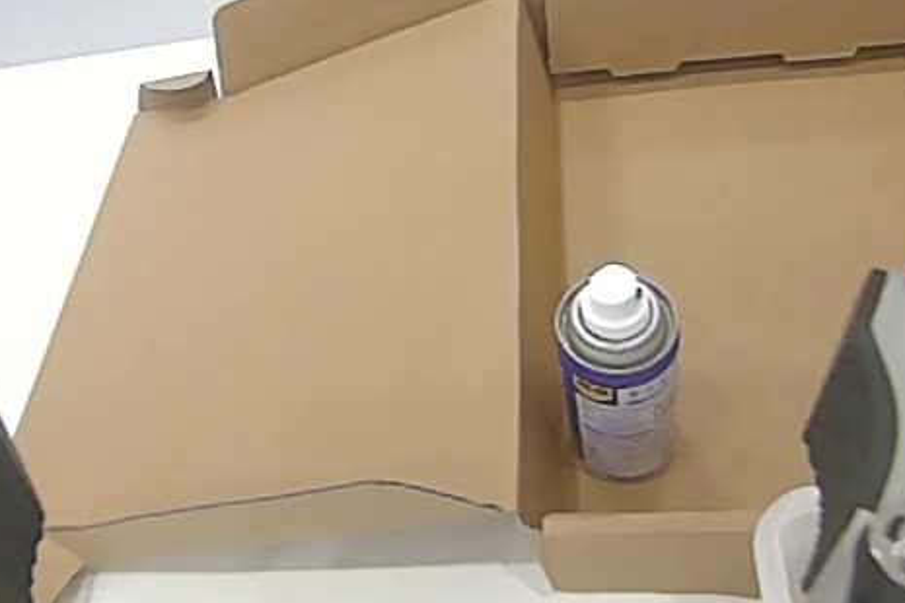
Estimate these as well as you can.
estimated depth of the spray can @ (x=615, y=329) (metres)	0.321
gripper opening for the spray can @ (x=615, y=329) (metres)	0.040
